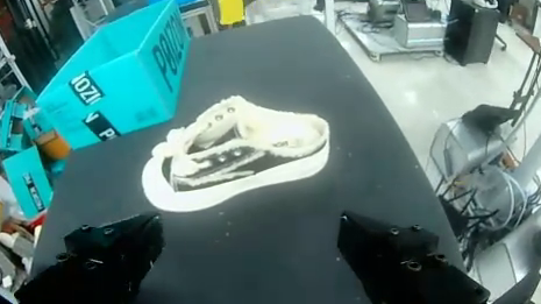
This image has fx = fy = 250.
distance camera the teal shoebox at (116, 87)
Options: 67.7 centimetres | 39.0 centimetres | 22.5 centimetres | 13.0 centimetres
39.0 centimetres

Is the shoe small enough across to fit a 6 centimetres opening?
Options: Yes | No
No

